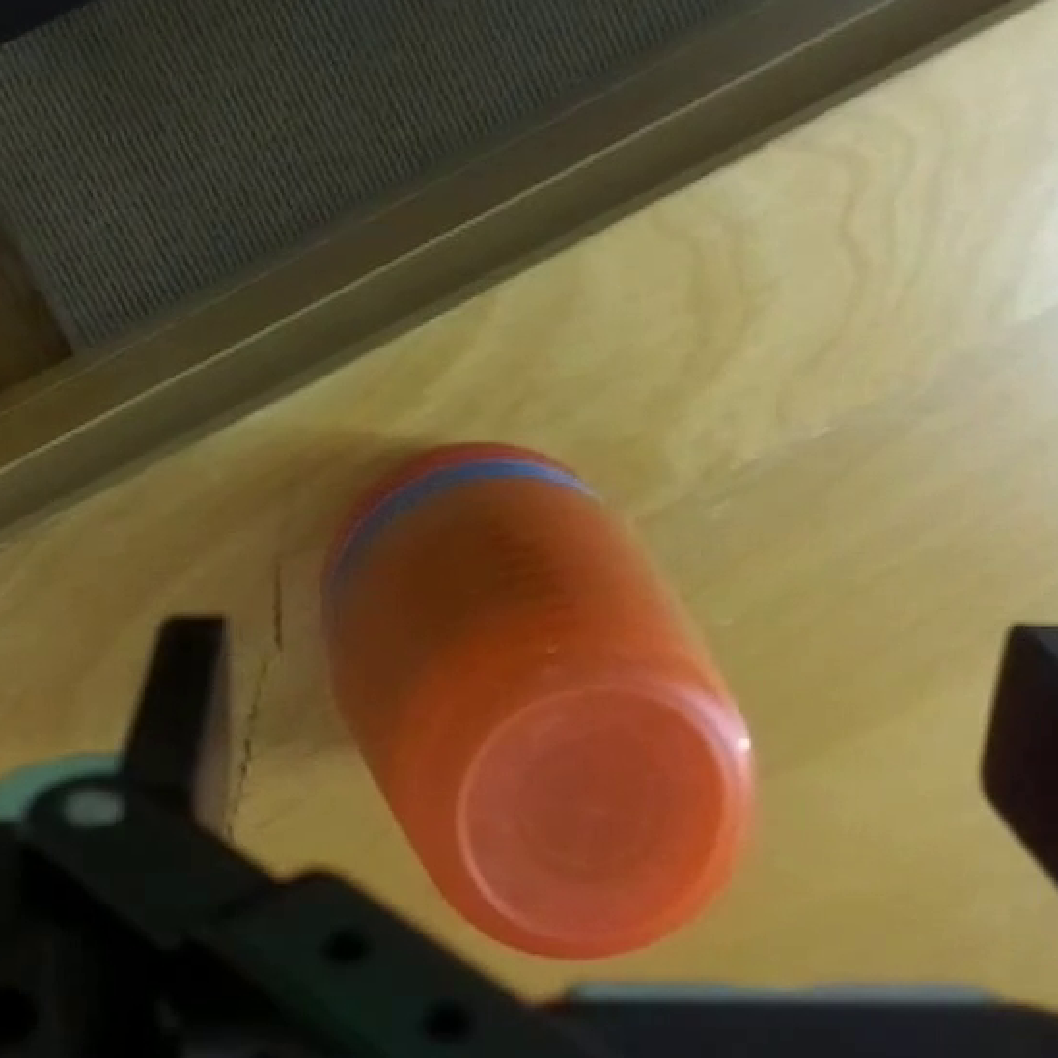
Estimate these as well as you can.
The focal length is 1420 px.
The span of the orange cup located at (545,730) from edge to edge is 6.2 centimetres.
